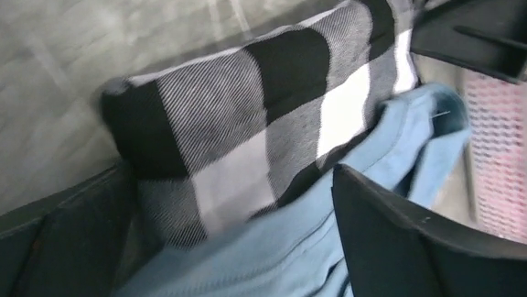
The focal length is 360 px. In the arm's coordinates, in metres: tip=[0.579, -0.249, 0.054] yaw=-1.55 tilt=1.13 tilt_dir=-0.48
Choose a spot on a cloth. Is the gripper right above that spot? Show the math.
Cloth: pixel (225, 134)
Where the gripper would land: (233, 169)
Error right in the picture ~ -0.012 m
Error up in the picture ~ 0.014 m
Picture right, in the arm's axes = (cos(yaw), sin(yaw)) = (cos(-1.55), sin(-1.55)) = (0.021, -1.000)
Picture up, in the arm's axes = (-sin(yaw), cos(yaw)) = (1.000, 0.021)
Move = error right * picture right + error up * picture up = -0.012 * (0.021, -1.000) + 0.014 * (1.000, 0.021) = (0.014, 0.012) m
New position = tip + move = (0.579, -0.249) + (0.014, 0.012) = (0.593, -0.237) m
Length of the move = sqrt(0.014**2 + 0.012**2) = 0.018 m
Lined up (within 0.02 m)? 0.018 < 0.02, so yes
